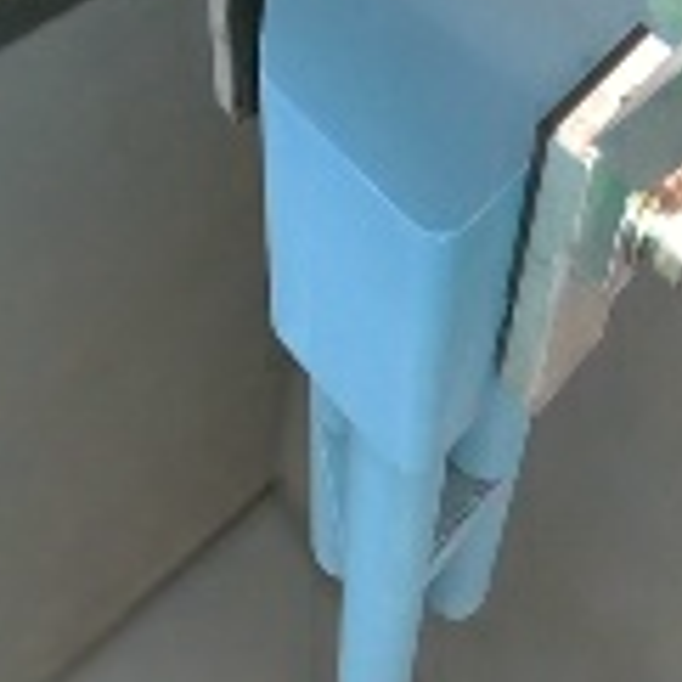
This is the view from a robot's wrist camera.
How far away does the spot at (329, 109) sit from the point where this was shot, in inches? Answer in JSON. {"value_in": 5.2}
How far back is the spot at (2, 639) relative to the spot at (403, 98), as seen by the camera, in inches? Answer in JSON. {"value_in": 11.0}
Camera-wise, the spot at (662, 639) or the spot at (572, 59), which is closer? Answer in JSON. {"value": "spot at (572, 59)"}
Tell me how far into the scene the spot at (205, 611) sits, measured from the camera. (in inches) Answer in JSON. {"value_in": 18.0}
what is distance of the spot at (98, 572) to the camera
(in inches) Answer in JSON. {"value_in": 17.1}
